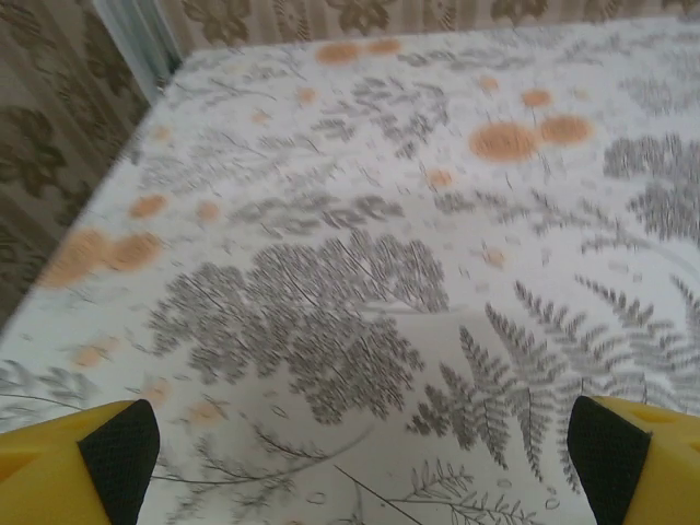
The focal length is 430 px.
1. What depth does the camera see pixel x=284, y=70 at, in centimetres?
Somewhere near 36.5 centimetres.
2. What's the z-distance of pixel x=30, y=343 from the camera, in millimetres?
Depth: 226 millimetres.
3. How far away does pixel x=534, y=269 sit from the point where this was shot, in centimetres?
It's roughly 21.4 centimetres from the lens.
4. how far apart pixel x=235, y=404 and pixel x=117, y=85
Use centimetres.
The distance is about 35.2 centimetres.
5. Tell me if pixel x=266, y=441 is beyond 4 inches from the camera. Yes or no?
Yes
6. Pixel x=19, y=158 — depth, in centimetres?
30.3 centimetres from the camera.
